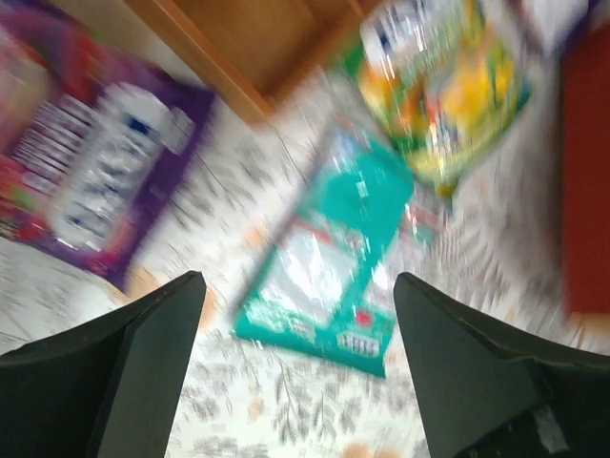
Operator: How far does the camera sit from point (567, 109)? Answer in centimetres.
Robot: 33.9 cm.
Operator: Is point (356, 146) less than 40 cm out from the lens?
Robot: Yes.
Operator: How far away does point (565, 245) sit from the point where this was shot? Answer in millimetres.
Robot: 328 mm.
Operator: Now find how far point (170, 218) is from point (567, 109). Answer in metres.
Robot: 0.361 m.
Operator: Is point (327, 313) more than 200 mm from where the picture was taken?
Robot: Yes.
